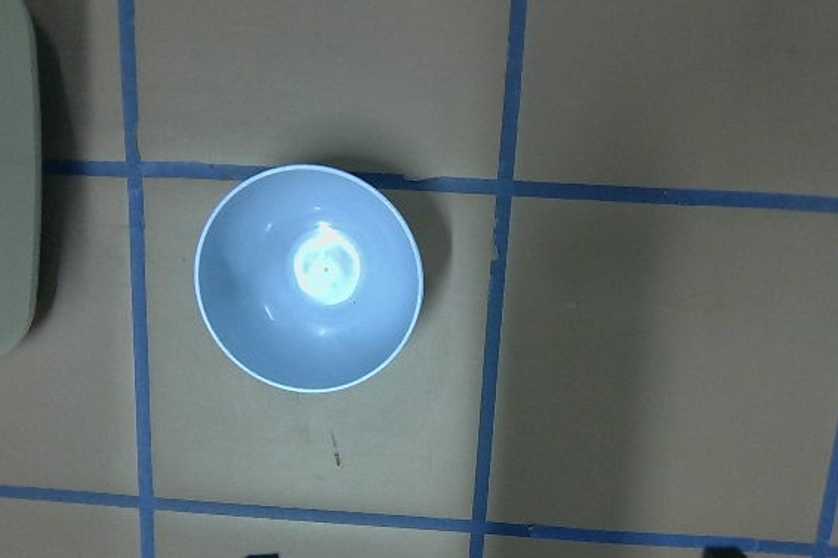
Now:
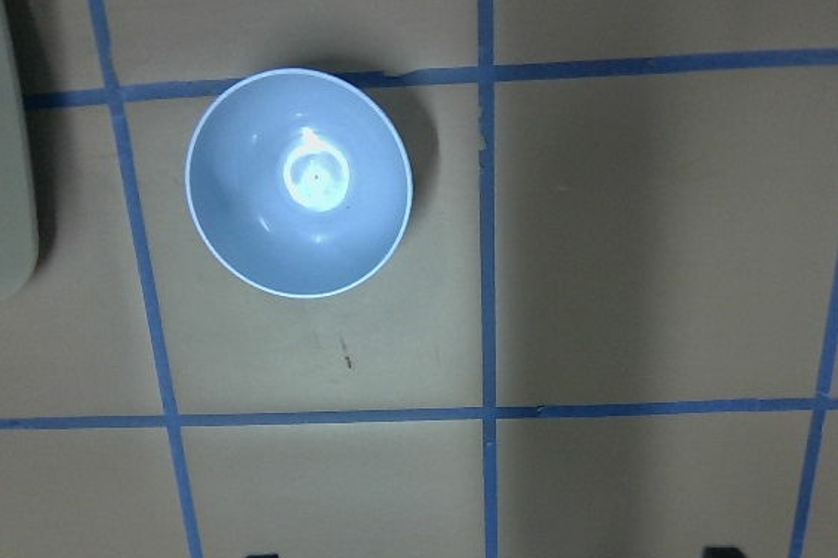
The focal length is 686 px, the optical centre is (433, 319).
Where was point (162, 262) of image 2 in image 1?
[158, 338]
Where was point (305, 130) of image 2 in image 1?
[321, 224]
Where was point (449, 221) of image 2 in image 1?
[454, 326]
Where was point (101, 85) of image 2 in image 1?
[123, 158]
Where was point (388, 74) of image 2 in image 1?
[408, 178]
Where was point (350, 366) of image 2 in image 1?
[338, 463]
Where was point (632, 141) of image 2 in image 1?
[644, 266]
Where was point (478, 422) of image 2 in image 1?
[466, 536]
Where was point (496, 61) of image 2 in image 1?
[515, 176]
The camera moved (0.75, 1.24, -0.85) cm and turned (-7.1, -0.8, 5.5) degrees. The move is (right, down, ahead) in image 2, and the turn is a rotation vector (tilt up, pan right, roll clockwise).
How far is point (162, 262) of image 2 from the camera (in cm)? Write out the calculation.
Same point in image 1: (158, 338)
Lens distortion: small
Without the rotation = (158, 338) rotated by (7.1, 0.8, -5.5) degrees = (168, 279)
Parallax in y = 279 - 262 = 17 px
Pixels from centre = 279 - 319 = -40 px
Depth = (focal length · move down - pixels from centre · move ahead) / parallax = (686 · 1.24 - (-40) · (-0.85)) / 17 = (850.64 - 34) / 17 = 816.64 / 17 = 48.0 cm
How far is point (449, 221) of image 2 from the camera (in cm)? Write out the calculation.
Same point in image 1: (454, 326)
Lens distortion: small
Without the rotation = (454, 326) rotated by (7.1, 0.8, -5.5) degrees = (460, 238)
Parallax in y = 238 - 221 = 17 px
Pixels from centre = 238 - 319 = -81 px
Depth = (focal length · move down - pixels from centre · move ahead) / parallax = (686 · 1.24 - (-81) · (-0.85)) / 17 = (850.64 - 68.85) / 17 = 781.79 / 17 = 46.0 cm
